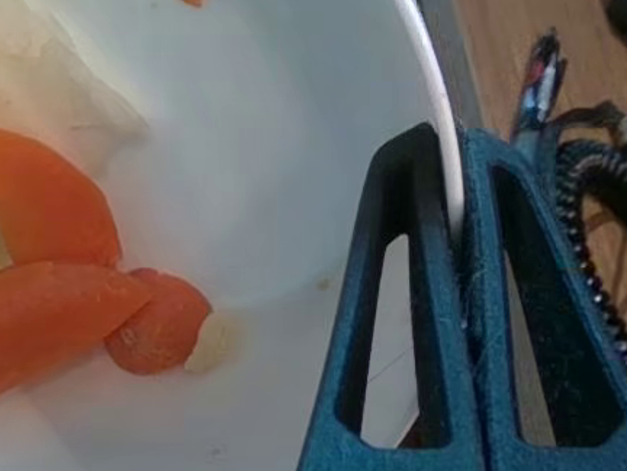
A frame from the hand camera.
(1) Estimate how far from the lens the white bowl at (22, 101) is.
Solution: ~16.5 centimeters
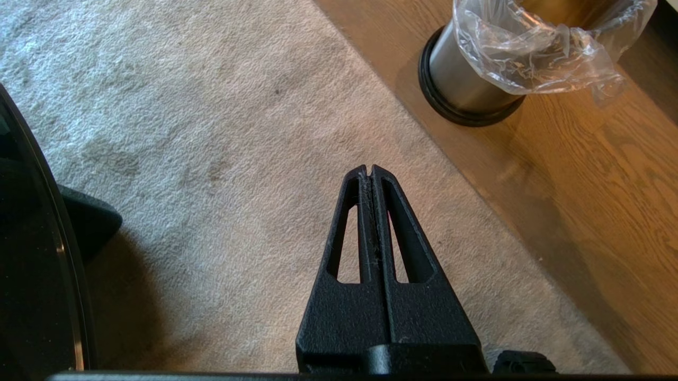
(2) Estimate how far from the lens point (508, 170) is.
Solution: ~70.4 centimeters
